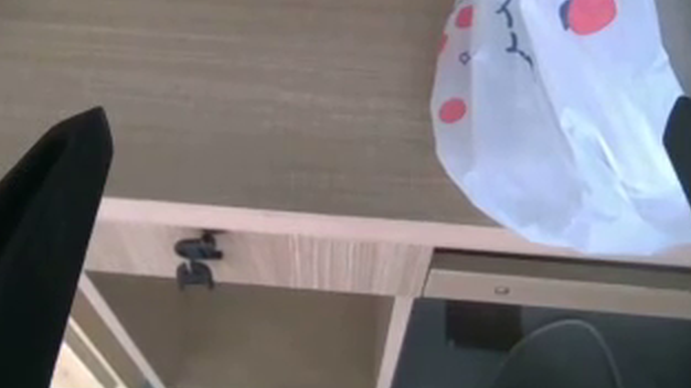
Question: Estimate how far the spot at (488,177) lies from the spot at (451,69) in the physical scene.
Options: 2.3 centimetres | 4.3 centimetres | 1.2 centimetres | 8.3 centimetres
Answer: 8.3 centimetres

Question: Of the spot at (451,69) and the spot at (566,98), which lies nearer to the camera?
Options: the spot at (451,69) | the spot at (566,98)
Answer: the spot at (566,98)

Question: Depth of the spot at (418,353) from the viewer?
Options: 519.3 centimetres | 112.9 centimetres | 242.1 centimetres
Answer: 112.9 centimetres

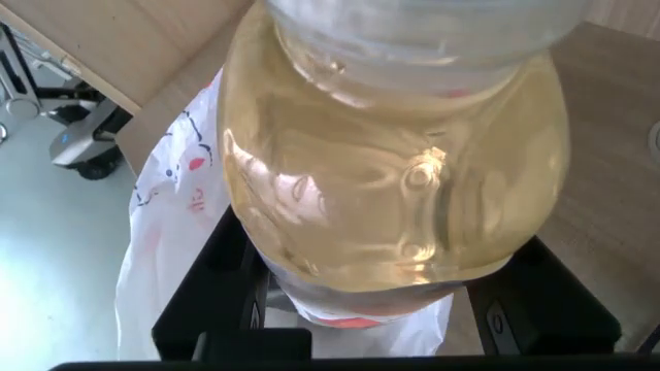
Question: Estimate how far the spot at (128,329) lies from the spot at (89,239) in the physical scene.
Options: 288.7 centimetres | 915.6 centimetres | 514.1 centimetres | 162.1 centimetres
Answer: 162.1 centimetres

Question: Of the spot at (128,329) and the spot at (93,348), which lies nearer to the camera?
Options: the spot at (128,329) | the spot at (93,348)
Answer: the spot at (128,329)

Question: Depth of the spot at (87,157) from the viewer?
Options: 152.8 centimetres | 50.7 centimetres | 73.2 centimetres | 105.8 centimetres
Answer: 152.8 centimetres

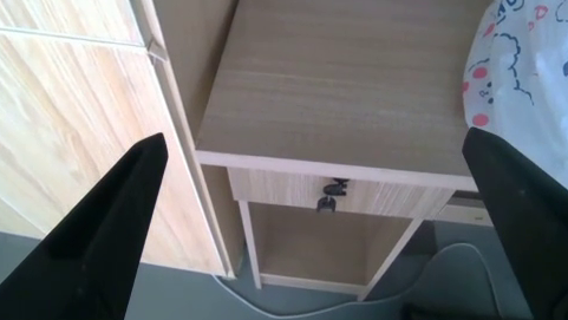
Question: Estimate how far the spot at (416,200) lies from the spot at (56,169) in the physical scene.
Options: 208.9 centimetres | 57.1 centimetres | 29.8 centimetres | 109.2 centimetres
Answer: 57.1 centimetres

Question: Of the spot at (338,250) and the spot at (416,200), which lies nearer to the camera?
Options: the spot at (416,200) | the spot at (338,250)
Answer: the spot at (416,200)

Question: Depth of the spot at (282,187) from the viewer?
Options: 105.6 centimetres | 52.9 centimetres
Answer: 52.9 centimetres

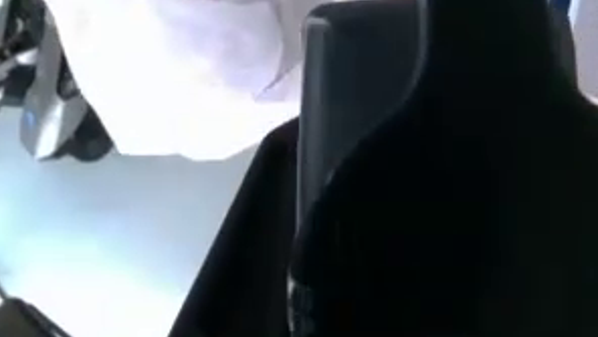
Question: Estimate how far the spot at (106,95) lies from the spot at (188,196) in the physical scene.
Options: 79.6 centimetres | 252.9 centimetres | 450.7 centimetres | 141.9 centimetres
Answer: 141.9 centimetres

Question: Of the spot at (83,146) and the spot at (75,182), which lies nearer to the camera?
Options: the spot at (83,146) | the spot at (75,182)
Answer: the spot at (83,146)

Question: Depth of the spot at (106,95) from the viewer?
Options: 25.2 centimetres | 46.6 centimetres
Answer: 46.6 centimetres

